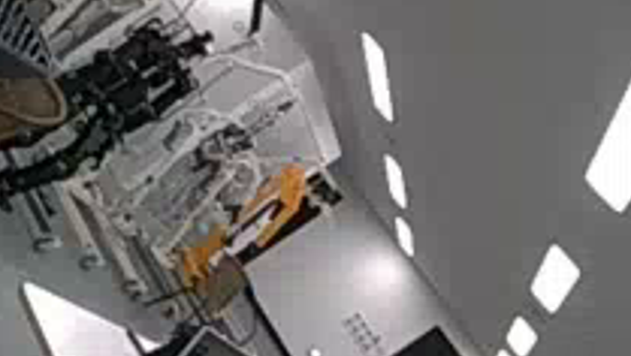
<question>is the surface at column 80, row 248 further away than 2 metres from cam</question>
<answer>Yep.</answer>
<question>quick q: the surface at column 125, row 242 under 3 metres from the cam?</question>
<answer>Nope.</answer>
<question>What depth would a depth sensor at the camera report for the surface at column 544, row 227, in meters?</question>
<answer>Approx. 4.75 metres.</answer>
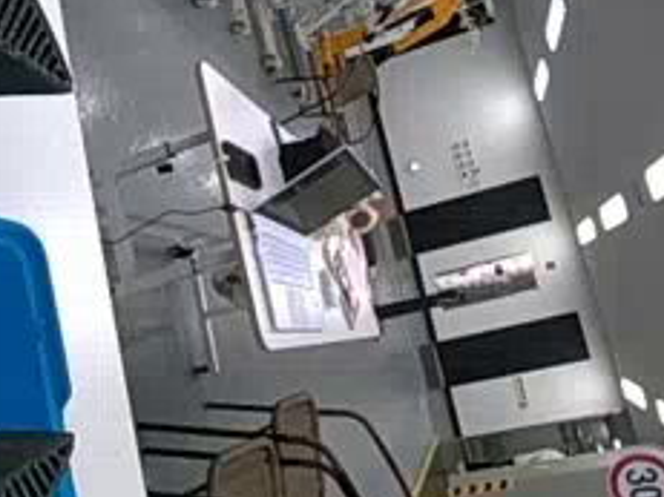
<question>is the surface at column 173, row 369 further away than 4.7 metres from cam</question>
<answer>Nope.</answer>
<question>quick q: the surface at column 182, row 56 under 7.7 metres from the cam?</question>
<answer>Yep.</answer>
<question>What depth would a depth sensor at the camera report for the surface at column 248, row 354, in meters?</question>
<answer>Approx. 2.95 metres.</answer>
